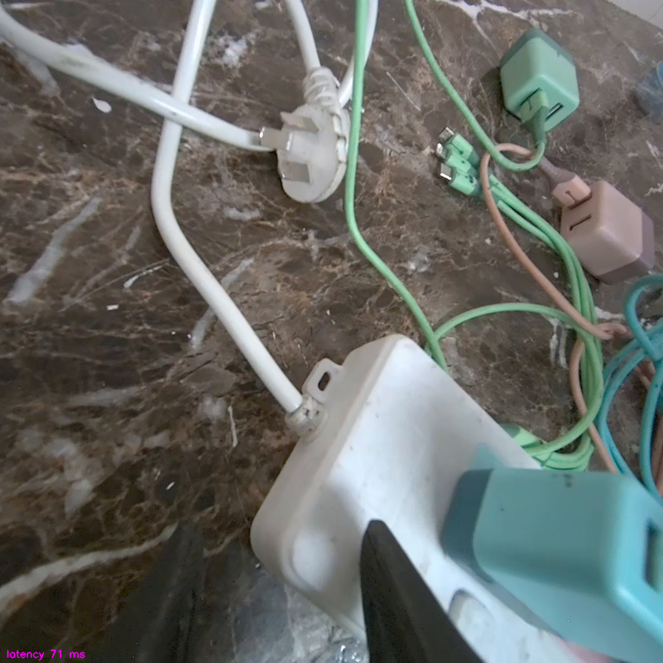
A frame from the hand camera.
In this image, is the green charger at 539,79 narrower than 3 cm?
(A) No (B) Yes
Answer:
A
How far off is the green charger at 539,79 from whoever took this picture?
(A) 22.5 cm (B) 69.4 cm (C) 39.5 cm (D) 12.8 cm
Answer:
A
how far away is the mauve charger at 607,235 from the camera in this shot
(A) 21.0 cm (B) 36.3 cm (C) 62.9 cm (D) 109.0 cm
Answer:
A
